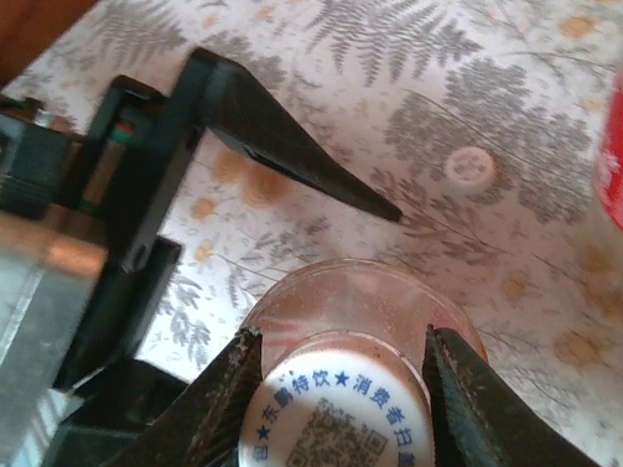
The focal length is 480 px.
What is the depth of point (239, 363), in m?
0.078
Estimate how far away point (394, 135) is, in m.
0.349
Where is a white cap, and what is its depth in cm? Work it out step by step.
Location: (338, 416)
Endpoints: (248, 410), (427, 410)
Size in the image = 427 − 248 = 179 px
Actual size ≈ 2.7 cm
Distance from the camera = focal length × actual size / size in the image = 480 × 2.7 / 179 = 7.2 cm
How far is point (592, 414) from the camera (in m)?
0.238
